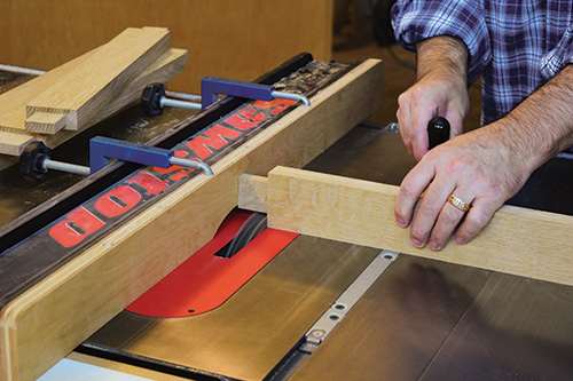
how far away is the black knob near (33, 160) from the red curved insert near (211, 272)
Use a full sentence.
The vector from the red curved insert near (211, 272) to the black knob near (33, 160) has a length of 0.32 metres.
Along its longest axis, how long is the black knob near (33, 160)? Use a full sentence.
The longest side of the black knob near (33, 160) is approximately 0.05 metres.
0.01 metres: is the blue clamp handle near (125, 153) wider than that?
Yes
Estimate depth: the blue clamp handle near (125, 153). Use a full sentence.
From the viewpoint of this photo, the blue clamp handle near (125, 153) is 1.49 metres away.
